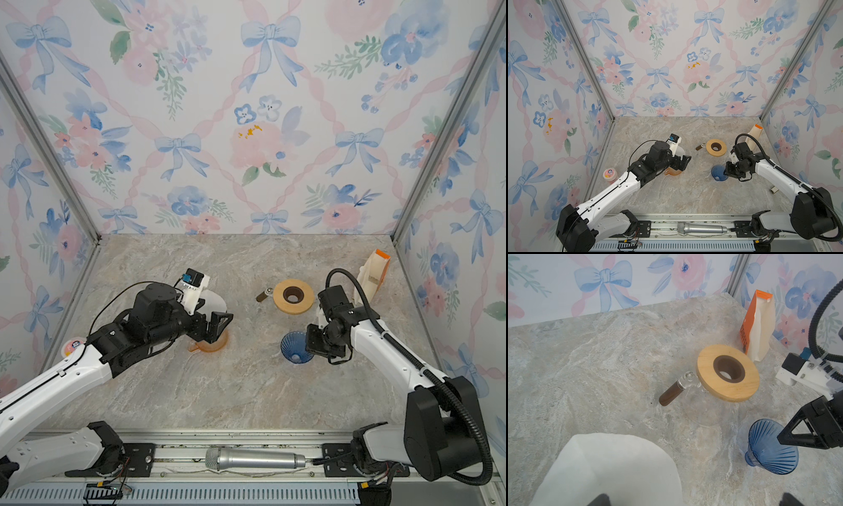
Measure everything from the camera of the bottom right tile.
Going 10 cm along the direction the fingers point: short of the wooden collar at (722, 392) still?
yes
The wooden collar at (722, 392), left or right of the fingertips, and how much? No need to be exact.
Close to 0.05 m right.
